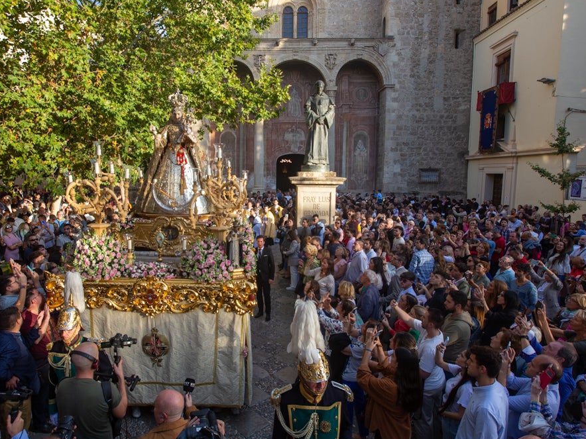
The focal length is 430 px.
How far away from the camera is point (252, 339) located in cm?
808

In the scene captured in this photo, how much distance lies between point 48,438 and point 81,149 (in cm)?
1121

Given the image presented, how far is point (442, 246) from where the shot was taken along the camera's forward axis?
373 inches

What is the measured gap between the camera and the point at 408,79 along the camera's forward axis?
27682mm

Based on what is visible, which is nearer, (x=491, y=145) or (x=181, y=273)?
(x=181, y=273)

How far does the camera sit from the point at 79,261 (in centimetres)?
547

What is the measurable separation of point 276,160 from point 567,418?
2610cm

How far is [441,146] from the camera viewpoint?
2821 centimetres

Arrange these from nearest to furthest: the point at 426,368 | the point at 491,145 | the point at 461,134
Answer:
the point at 426,368, the point at 491,145, the point at 461,134

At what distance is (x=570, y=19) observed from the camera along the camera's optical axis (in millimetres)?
18255

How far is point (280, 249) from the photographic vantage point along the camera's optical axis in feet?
52.7

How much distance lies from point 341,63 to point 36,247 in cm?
2310

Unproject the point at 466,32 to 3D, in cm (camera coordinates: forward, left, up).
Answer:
(2754, -1068, 1166)

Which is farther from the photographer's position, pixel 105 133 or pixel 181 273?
pixel 105 133

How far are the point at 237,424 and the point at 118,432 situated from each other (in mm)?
2184

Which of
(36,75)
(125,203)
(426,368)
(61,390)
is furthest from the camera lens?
(36,75)

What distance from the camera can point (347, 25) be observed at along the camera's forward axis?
96.2 feet

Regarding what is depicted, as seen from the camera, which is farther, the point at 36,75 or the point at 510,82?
the point at 510,82

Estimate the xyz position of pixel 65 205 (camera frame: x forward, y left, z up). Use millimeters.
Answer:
(14560, 8044, 493)

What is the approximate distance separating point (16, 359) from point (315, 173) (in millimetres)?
11936

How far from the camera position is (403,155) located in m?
28.0

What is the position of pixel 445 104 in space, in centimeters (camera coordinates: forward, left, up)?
(2791, -957, 725)

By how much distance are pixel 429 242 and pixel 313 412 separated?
26.1ft
